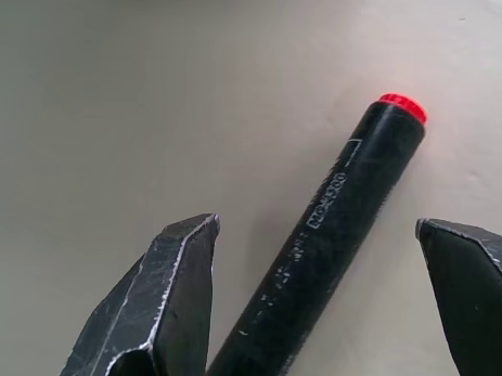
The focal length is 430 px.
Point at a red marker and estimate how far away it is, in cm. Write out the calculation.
Location: (324, 238)
Endpoints: (287, 239), (344, 273)
Size in the image = √((344 − 287)² + (273 − 239)²) = 66 px
True size ≈ 1.8 cm
Distance = focal length × true size / size in the image = 430 × 1.8 / 66 = 11.7 cm
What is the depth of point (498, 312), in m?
0.069
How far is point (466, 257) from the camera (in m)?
0.080
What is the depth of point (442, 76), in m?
0.147
